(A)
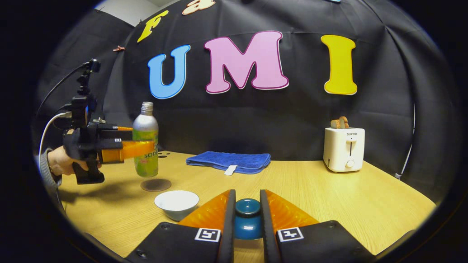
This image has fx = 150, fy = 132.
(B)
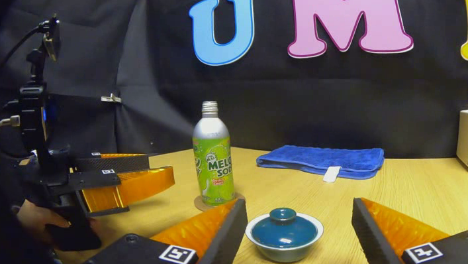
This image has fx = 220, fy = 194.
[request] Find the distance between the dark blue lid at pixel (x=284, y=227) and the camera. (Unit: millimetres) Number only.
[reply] 195
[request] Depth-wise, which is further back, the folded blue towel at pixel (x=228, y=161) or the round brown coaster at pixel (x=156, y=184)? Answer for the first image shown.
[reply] folded blue towel
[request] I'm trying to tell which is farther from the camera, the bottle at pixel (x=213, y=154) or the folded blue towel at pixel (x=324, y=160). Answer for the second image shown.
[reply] folded blue towel
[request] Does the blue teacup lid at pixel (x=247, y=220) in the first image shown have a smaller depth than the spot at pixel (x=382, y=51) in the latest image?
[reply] Yes.
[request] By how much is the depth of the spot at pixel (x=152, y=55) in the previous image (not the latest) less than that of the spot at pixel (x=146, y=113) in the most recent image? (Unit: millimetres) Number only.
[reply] 357
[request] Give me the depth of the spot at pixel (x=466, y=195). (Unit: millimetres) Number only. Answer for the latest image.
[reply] 184
